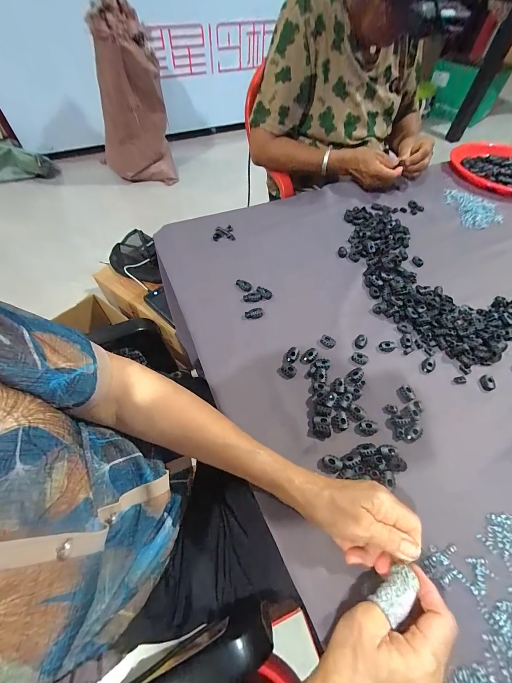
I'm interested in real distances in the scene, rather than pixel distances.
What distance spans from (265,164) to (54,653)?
0.947 metres

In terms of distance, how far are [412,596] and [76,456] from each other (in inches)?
11.44

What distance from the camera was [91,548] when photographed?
8.12 inches

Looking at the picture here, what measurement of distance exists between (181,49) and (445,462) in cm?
261.2

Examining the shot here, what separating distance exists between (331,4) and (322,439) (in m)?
0.803

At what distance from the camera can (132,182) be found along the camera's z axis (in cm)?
189.0

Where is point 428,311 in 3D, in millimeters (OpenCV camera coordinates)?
(273, -47, 455)

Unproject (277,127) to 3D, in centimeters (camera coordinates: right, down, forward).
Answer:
(5.3, -52.4, 70.5)

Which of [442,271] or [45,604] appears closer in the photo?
[45,604]

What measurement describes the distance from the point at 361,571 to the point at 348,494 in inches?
3.39

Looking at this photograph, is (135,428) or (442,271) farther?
(442,271)

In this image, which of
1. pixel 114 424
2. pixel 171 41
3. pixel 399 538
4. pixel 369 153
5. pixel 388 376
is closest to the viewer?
pixel 399 538

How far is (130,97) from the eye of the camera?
148.0 centimetres

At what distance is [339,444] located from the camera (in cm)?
35.2

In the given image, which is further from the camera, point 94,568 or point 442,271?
point 442,271

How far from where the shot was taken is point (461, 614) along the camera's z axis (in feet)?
0.873

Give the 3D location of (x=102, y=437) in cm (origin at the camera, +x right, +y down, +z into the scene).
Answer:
(-15.9, 9.9, 29.6)

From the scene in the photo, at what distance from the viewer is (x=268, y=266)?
0.617 m

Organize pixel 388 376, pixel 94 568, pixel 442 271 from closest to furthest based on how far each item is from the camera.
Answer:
pixel 94 568
pixel 388 376
pixel 442 271

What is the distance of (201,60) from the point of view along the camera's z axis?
73.77 inches

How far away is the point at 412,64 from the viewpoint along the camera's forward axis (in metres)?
0.706

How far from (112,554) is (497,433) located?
0.457 meters

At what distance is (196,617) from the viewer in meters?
0.344
